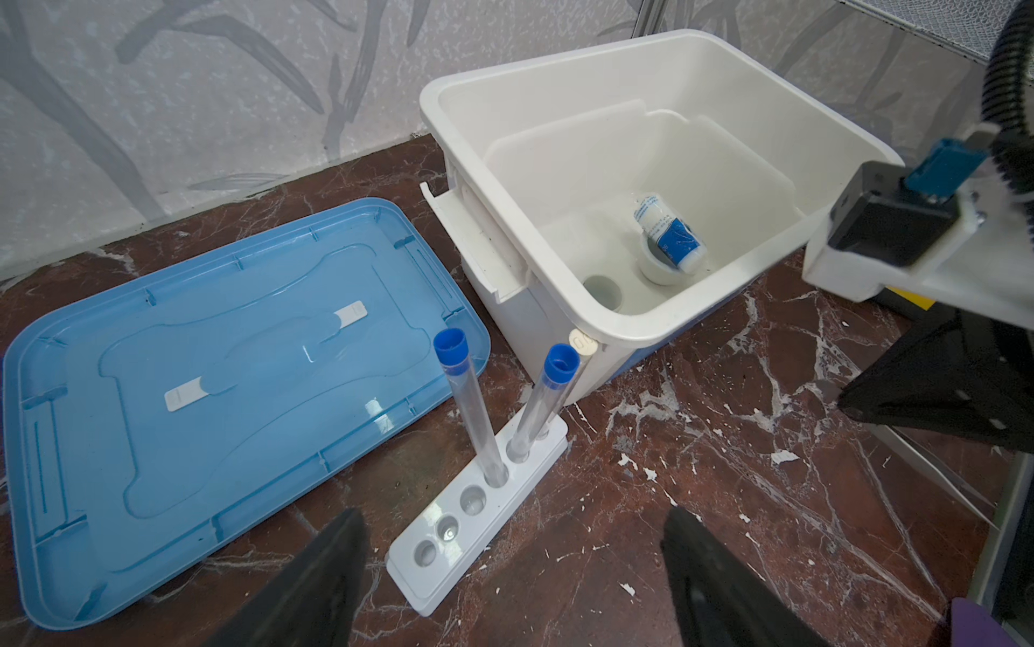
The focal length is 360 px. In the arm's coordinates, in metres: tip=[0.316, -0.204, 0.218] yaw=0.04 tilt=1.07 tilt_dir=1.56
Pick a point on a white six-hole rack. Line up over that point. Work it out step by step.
White six-hole rack: at (447, 549)
Spot straight below the gripper: (482, 570)
Gap right in the image ~ -0.025 m
Gap up in the image ~ 0.009 m
Image right, in the arm's axes = (cos(yaw), sin(yaw)) = (cos(0.04), sin(0.04)) = (0.999, 0.040)
Image up, in the arm's axes = (-sin(yaw), cos(yaw)) = (-0.040, 0.999)
Move = gap right * image right + gap up * image up = -0.025 * (0.999, 0.040) + 0.009 * (-0.040, 0.999) = (-0.025, 0.008) m
Target = tip + move = (0.316, -0.204) + (-0.025, 0.008) = (0.291, -0.196) m
Length of the move = sqrt((-0.025)**2 + 0.008**2) = 0.026 m
Lined up already (within 0.02 m)? 0.026 >= 0.02, so no
